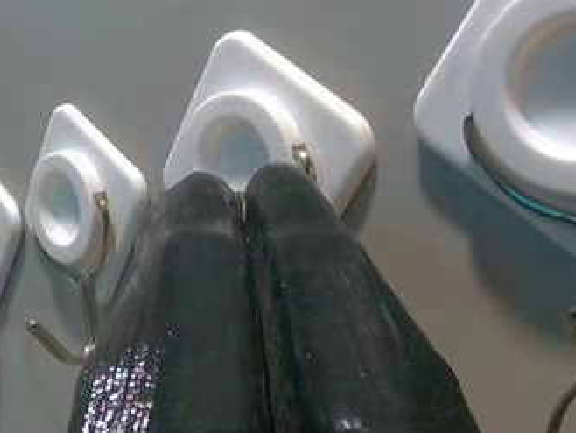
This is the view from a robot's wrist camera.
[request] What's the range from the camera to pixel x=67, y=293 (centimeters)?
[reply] Around 18.2 cm
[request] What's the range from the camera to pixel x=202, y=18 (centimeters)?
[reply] Around 14.2 cm
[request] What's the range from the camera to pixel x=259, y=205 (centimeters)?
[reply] Around 9.3 cm
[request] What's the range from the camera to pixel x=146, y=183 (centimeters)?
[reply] Around 16.1 cm
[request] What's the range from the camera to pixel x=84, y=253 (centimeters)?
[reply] Around 17.0 cm
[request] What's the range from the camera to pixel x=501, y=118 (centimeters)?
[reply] Around 10.1 cm
